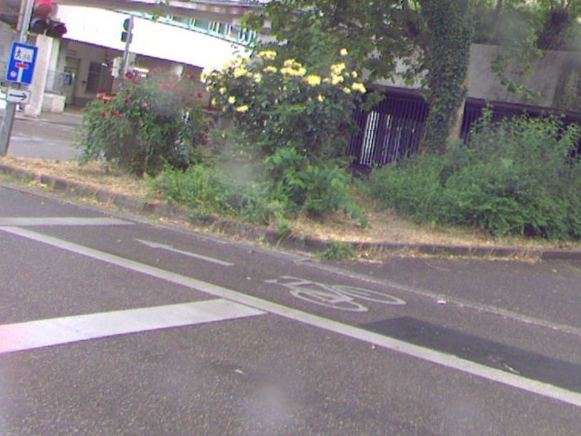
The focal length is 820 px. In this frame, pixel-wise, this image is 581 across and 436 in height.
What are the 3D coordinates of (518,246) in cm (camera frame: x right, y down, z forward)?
(336, 43, 1192)

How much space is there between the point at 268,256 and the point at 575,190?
6.60 meters

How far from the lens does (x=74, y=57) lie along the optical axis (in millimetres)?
52033

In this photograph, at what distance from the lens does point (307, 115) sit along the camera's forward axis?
11257 millimetres

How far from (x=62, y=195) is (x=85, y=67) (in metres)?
42.1

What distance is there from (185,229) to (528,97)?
9.64 meters

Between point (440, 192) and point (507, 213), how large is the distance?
63.9 inches

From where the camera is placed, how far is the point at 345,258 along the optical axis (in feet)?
31.6

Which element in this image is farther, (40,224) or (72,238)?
(40,224)

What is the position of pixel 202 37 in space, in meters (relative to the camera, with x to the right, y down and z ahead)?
(-4.59, -9.45, 45.40)

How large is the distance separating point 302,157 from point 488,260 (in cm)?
286

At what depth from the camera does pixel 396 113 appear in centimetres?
3200

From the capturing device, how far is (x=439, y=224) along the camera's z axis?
1263cm

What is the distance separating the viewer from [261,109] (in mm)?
11519

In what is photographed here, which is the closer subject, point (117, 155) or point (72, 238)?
point (72, 238)

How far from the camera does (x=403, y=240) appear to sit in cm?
1088

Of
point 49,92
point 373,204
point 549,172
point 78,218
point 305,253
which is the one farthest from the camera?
point 49,92

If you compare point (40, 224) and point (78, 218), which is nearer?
point (40, 224)

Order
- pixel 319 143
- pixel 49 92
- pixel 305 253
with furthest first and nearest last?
pixel 49 92 → pixel 319 143 → pixel 305 253

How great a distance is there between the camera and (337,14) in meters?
20.5

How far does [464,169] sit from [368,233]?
3.65 meters

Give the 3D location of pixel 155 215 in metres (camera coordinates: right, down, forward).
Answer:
(-1.74, -0.05, 11.55)

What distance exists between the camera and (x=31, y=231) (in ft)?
30.8
